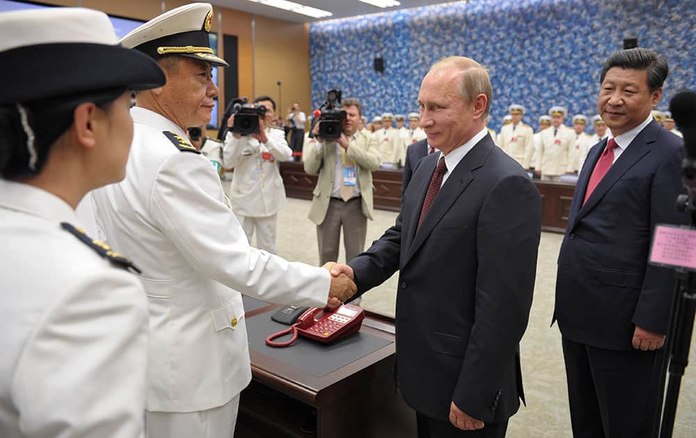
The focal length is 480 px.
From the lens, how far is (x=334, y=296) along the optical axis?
5.13 feet

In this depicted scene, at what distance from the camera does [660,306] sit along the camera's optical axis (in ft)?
5.04

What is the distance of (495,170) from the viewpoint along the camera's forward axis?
50.9 inches

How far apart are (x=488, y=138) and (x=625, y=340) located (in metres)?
0.87

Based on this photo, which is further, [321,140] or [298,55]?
[298,55]

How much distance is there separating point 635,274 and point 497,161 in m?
0.73

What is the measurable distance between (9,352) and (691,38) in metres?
12.1

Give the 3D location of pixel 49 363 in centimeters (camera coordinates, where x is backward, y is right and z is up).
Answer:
(-60, -37, -18)

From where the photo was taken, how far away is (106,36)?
0.74m

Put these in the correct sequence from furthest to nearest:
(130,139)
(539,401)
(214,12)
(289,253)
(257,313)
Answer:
1. (214,12)
2. (289,253)
3. (539,401)
4. (257,313)
5. (130,139)

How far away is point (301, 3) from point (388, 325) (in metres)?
11.9

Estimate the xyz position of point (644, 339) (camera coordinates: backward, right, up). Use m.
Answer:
(-1.59, 0.98, -0.40)

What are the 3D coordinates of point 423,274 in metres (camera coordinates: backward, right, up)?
(-1.38, 0.22, -0.16)

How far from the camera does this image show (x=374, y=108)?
1411cm

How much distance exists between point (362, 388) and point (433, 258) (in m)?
0.51

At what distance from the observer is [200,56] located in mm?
1341

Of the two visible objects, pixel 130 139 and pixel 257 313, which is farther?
pixel 257 313

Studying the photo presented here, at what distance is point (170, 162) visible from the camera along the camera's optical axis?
1170mm

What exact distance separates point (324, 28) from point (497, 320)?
15.0 meters

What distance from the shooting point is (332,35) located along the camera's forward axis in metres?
14.7

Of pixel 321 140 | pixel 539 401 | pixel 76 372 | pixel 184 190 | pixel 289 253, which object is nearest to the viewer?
pixel 76 372

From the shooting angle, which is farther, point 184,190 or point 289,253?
point 289,253

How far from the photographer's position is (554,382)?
2828 mm
